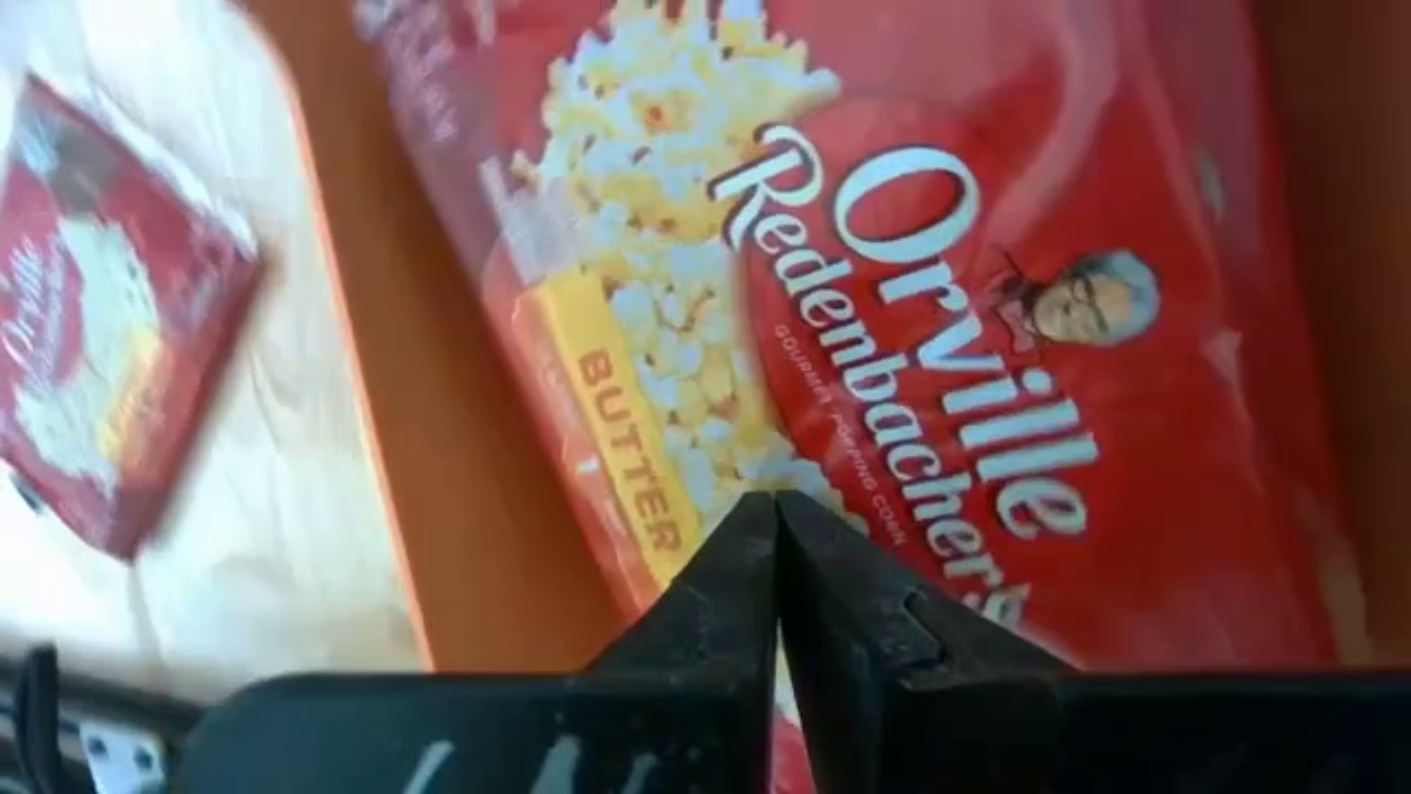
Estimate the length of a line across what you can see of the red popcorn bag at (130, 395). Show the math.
True size ≈ 17.4 cm
Endpoints: (130, 122), (130, 556)
Apparent size = 556 - 122 = 434 px
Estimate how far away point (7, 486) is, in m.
0.327
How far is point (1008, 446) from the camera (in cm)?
10.8
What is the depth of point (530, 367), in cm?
13.0
